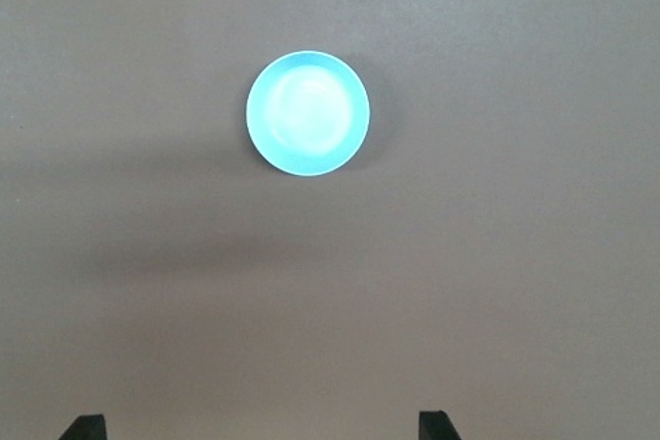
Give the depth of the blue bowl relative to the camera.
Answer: 0.551 meters
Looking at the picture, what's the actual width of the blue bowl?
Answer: 0.124 meters
